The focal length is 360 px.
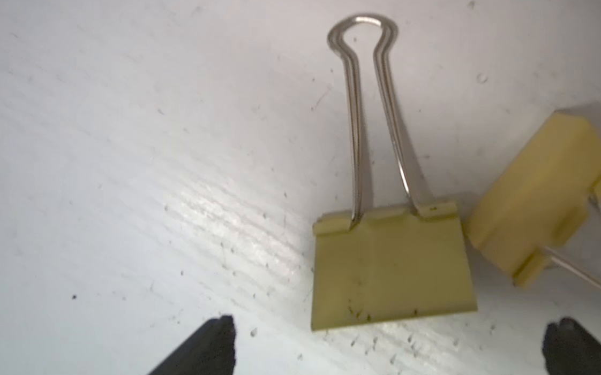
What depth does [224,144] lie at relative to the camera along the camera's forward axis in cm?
14.0

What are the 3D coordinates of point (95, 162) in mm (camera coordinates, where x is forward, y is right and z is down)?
(155, -72, -11)

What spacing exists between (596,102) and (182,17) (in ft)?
0.49

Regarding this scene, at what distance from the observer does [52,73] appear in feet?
0.51

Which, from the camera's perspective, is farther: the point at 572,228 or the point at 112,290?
the point at 112,290

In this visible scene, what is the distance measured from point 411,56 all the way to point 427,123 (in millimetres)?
23

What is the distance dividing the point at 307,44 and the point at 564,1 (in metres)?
0.09

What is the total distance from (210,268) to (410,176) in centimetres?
8.0

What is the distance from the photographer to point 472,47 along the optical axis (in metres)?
0.11

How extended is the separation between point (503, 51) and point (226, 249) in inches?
4.70

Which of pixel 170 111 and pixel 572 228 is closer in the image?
pixel 572 228

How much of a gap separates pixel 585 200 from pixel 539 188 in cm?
1.9

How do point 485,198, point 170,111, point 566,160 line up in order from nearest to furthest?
1. point 566,160
2. point 485,198
3. point 170,111

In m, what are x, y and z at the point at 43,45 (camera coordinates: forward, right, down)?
(0.153, -0.091, -0.051)

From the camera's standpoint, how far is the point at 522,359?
0.12 metres

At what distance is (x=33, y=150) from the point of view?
161mm

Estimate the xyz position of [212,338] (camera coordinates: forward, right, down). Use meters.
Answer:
(0.100, -0.019, 0.033)

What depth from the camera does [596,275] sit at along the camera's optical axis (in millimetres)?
111

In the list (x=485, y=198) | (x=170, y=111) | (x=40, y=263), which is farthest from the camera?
(x=40, y=263)

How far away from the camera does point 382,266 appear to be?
0.12 meters

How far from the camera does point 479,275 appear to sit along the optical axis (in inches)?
4.81

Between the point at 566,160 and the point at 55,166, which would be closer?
the point at 566,160

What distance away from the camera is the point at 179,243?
15.1 cm
